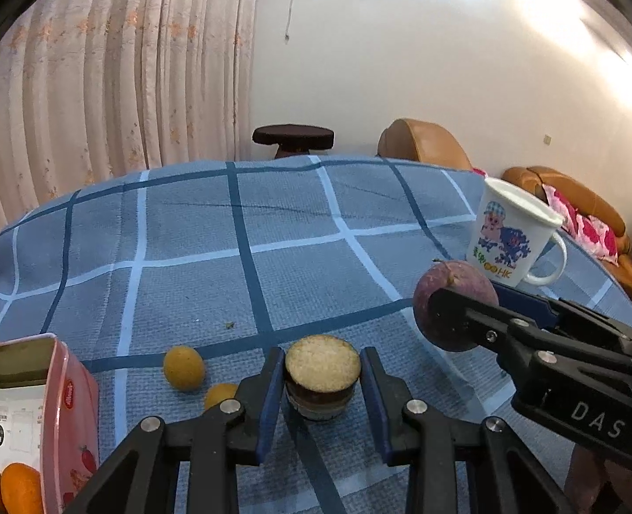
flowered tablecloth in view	Nope
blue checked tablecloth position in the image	<237, 246>
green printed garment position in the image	Not in this picture
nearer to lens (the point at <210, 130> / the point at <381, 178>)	point at <381, 178>
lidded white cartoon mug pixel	<510, 242>
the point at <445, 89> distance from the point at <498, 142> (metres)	0.711
